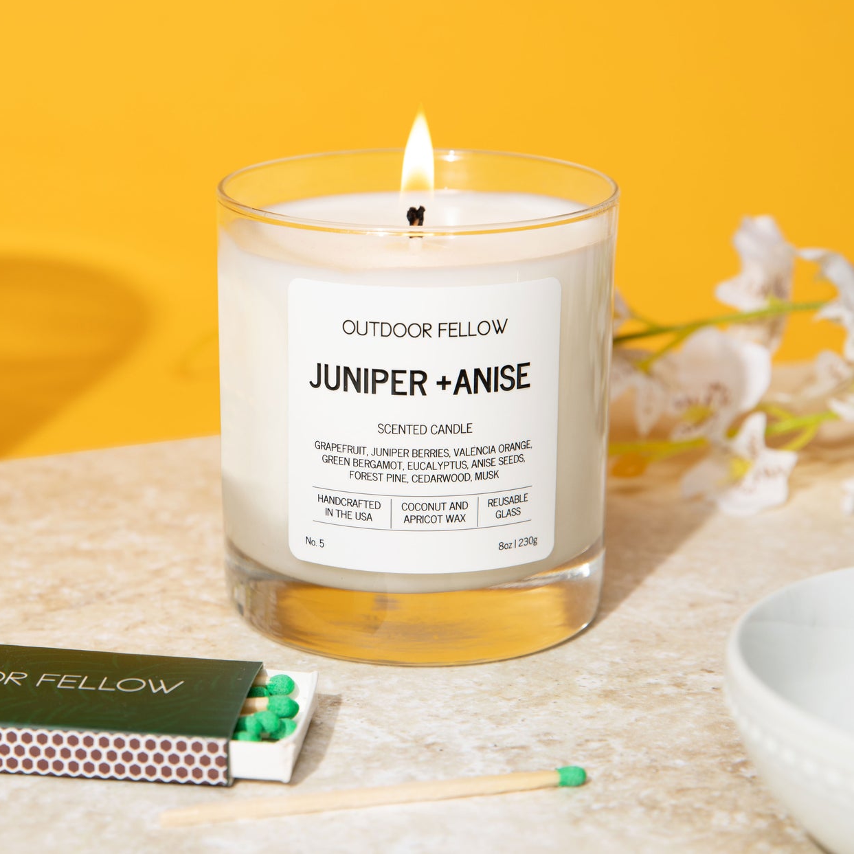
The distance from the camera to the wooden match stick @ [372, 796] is 360 mm.
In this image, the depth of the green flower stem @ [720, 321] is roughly 510 mm.
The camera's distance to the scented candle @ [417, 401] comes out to 390 mm.
